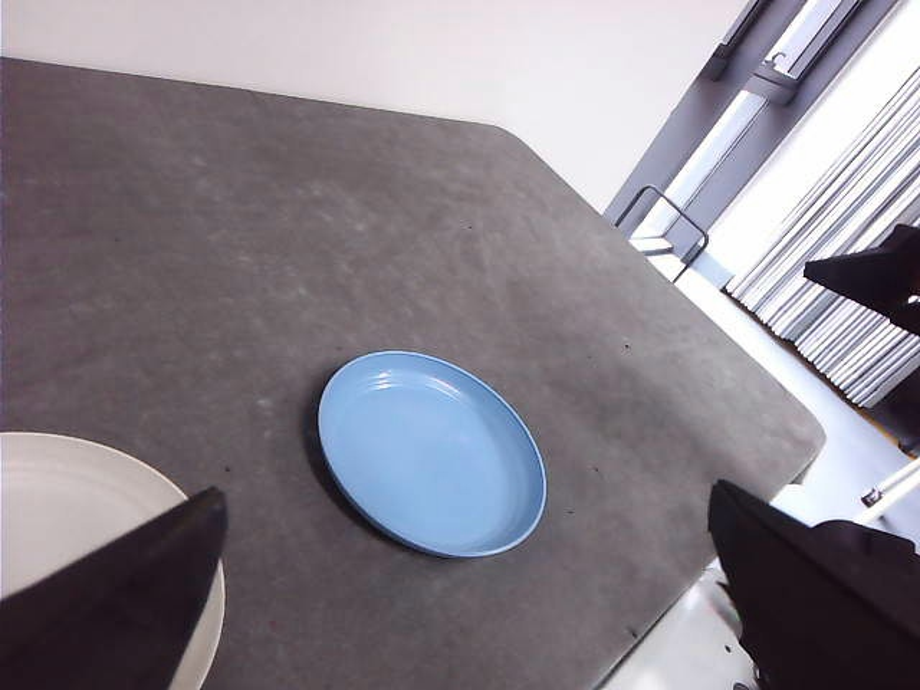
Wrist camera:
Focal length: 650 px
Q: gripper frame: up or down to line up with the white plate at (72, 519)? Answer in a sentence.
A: You'd move down.
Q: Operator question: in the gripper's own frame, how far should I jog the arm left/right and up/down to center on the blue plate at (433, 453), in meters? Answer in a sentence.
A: It's 0.032 m left and 0.201 m down.
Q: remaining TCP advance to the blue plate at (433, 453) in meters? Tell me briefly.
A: 0.369 m along the approach axis.
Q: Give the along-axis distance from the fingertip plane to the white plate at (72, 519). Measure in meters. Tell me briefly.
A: Estimated 0.214 m.
